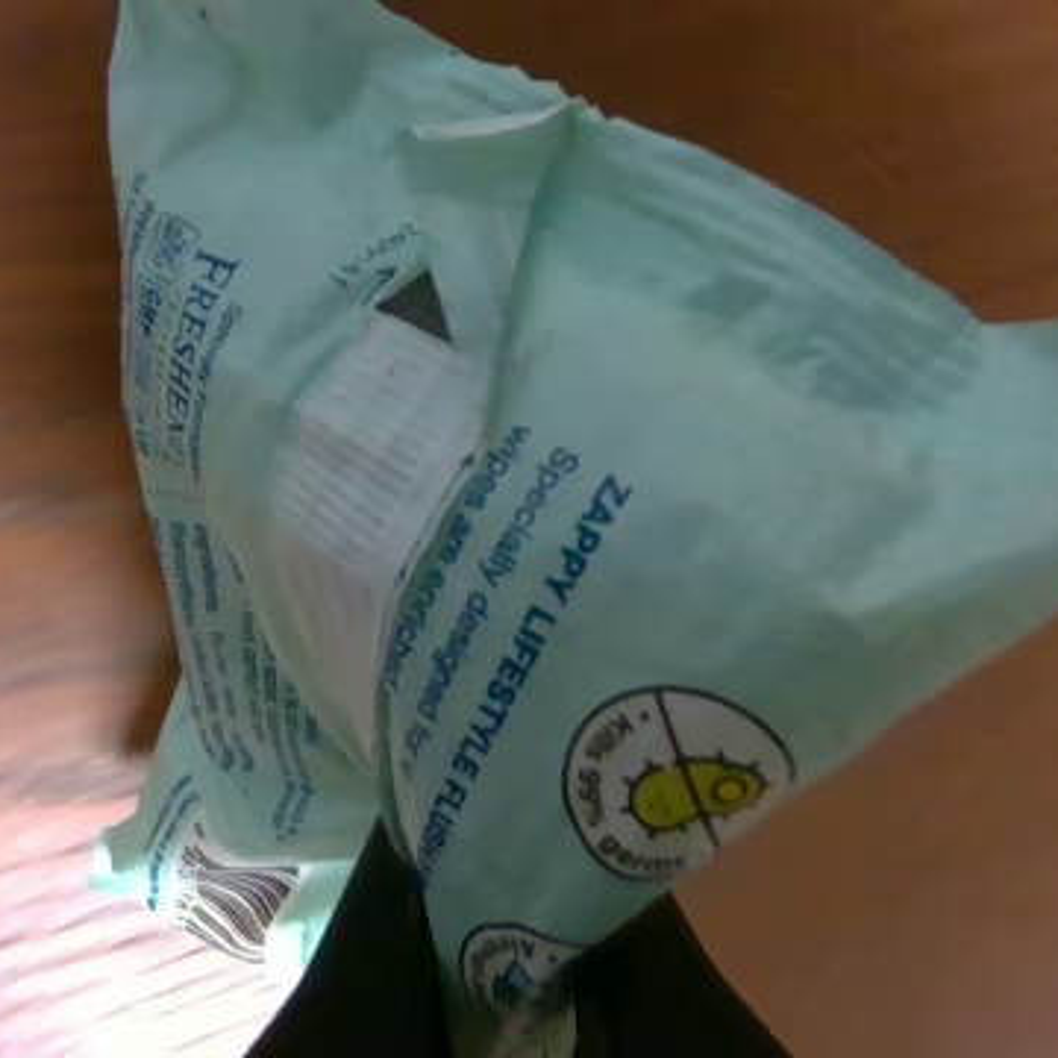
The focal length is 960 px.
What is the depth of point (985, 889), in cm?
22.2
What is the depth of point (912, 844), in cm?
21.3
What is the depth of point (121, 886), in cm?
15.6
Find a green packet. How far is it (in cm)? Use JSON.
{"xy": [621, 489], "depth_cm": 7.1}
